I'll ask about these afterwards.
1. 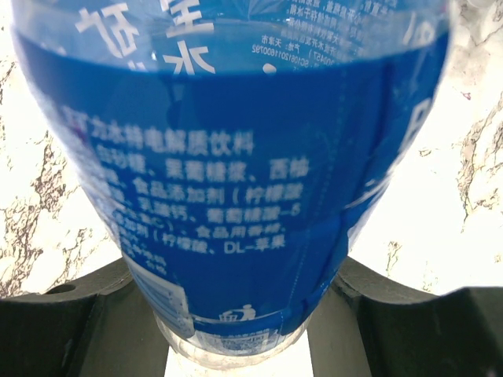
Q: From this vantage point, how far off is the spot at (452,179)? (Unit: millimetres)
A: Maybe 279 millimetres.
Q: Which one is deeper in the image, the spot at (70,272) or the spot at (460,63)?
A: the spot at (460,63)
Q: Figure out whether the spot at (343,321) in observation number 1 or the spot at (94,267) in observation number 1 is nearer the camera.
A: Closer: the spot at (343,321) in observation number 1
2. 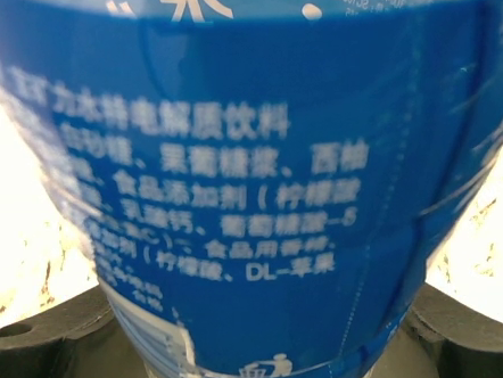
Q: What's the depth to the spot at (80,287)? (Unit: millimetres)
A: 277 millimetres or so.
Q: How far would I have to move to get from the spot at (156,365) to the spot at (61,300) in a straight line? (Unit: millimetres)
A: I get 218 millimetres.
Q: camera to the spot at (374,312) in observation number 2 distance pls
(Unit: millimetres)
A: The camera is 68 millimetres from the spot at (374,312) in observation number 2.
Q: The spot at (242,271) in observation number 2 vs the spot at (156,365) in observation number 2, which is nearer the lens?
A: The spot at (242,271) in observation number 2 is closer to the camera.
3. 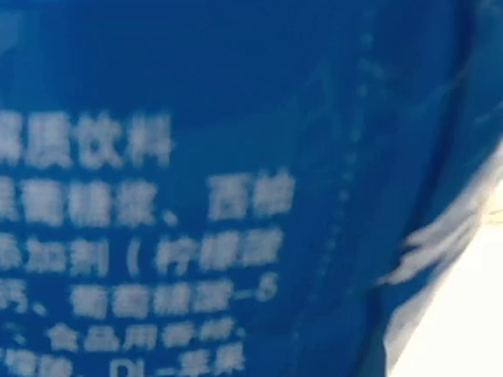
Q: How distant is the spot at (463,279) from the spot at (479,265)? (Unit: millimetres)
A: My estimate is 7 millimetres.
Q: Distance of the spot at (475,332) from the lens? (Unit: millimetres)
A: Around 227 millimetres.
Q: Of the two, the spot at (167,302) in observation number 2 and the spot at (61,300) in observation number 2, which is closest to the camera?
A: The spot at (167,302) in observation number 2 is nearer the lens.
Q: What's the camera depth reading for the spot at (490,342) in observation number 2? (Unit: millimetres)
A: Estimated at 66 millimetres.
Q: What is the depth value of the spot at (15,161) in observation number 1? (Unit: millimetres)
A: Roughly 246 millimetres from the viewpoint.
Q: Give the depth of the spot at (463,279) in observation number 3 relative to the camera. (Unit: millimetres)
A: About 235 millimetres.
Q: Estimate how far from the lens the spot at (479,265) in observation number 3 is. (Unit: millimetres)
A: Its depth is about 237 millimetres.
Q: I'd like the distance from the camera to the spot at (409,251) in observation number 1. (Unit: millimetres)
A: About 271 millimetres.
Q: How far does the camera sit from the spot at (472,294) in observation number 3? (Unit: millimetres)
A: I'd say 233 millimetres.
